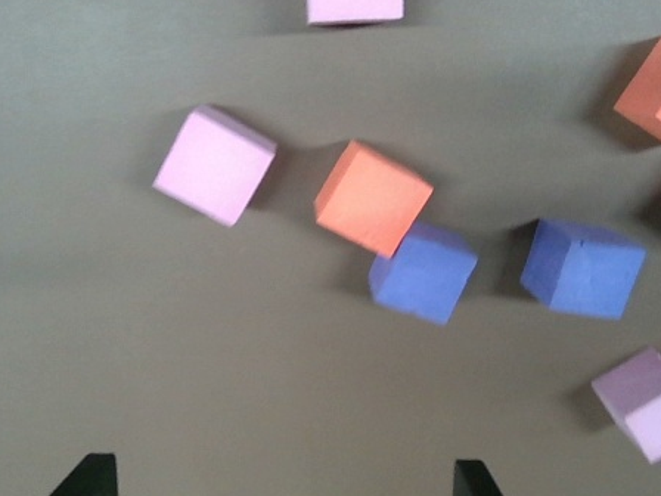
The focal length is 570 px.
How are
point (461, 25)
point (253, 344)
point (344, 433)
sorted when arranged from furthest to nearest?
point (344, 433), point (253, 344), point (461, 25)

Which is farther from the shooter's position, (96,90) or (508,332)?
(508,332)

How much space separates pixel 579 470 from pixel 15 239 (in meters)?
0.575

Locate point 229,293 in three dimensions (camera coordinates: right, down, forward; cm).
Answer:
(-8.8, 3.9, 49.5)

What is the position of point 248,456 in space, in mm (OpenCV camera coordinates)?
(-80, 205, 550)

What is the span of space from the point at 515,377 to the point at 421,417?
0.097m

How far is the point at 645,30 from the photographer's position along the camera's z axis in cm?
44.4

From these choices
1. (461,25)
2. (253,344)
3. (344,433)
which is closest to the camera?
(461,25)

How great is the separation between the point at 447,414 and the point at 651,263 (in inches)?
8.97

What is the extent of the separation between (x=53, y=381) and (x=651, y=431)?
0.535 metres

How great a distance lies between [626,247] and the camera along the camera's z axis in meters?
0.439

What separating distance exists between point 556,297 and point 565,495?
26.7 centimetres

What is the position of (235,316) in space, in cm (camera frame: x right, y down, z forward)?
(-8.4, 6.1, 50.2)

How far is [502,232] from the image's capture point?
490mm

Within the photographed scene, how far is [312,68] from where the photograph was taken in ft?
1.444

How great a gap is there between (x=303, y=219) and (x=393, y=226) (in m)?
0.089

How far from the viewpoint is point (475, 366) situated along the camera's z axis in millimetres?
530

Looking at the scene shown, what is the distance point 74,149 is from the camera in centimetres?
44.9

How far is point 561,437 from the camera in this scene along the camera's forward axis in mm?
560

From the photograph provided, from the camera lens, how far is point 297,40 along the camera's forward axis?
1.422ft

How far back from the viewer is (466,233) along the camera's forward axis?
19.24 inches

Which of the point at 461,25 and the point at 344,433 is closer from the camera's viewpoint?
the point at 461,25

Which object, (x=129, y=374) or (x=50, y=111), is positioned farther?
(x=129, y=374)
